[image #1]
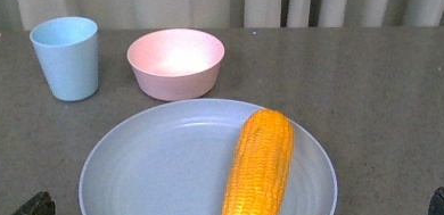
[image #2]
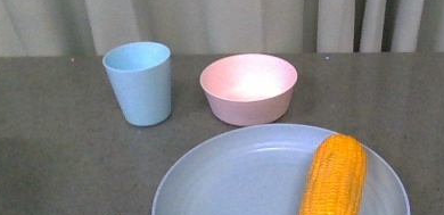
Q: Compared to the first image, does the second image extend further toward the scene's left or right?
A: left
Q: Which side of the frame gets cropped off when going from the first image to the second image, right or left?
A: right
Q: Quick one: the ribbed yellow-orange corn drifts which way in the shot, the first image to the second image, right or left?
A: right
